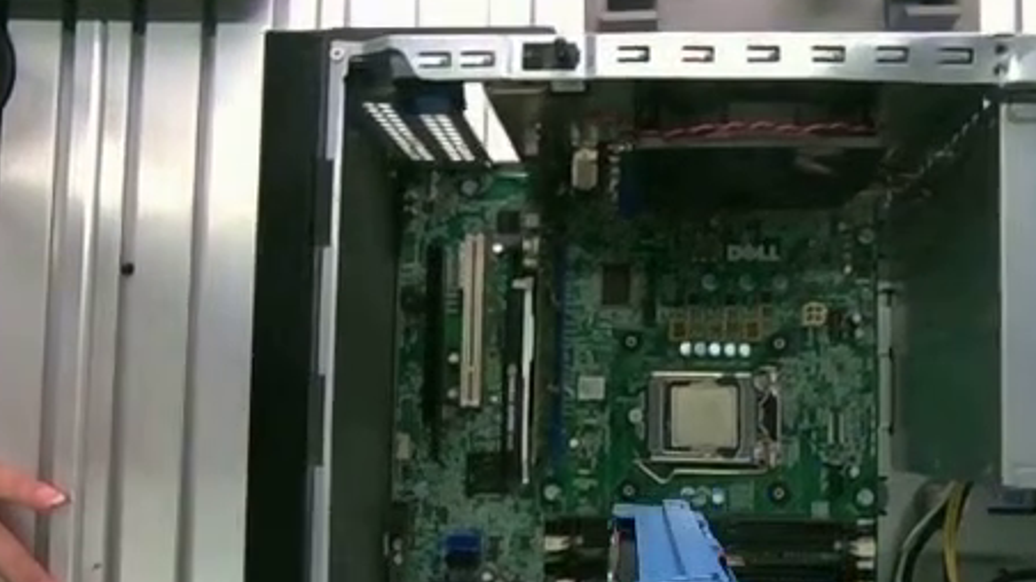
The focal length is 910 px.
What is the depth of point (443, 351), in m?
0.47
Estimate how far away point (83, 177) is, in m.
0.50
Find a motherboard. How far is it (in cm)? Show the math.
Position in the image: (608, 351)
Opposite edges: (398, 404), (880, 417)
Span in the image = √((880 − 398)² + (417 − 404)²) = 482 px
Actual span ≈ 24.6 cm
Distance = focal length × actual span / span in the image = 910 × 24.6 / 482 = 46.4 cm
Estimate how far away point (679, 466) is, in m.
0.46
